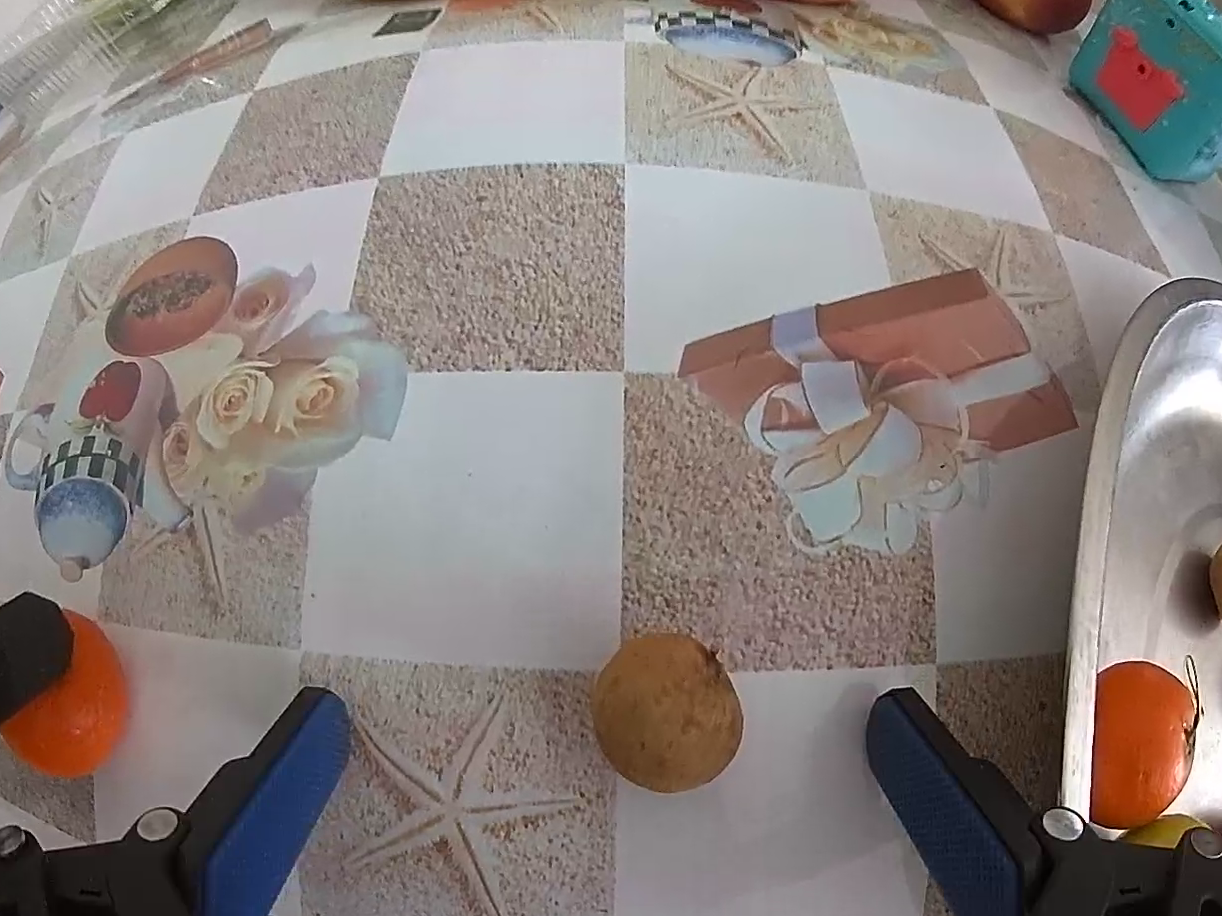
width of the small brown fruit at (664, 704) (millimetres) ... 23
